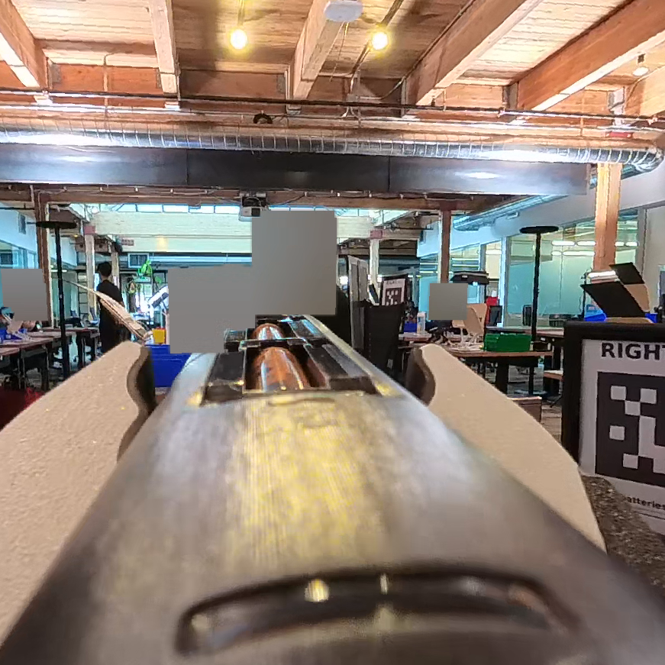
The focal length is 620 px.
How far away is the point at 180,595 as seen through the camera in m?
0.05

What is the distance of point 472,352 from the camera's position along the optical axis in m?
4.93

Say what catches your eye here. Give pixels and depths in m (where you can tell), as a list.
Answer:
- copper-coloured battery (268, 337)
- black-and-white marker (660, 435): 0.844 m

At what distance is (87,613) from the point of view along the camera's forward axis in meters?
0.05

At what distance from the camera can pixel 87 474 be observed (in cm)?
8.4

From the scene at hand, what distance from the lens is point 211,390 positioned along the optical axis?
3.70 inches

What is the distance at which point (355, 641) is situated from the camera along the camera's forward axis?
1.80 inches

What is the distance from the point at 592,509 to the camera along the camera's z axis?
0.09 metres
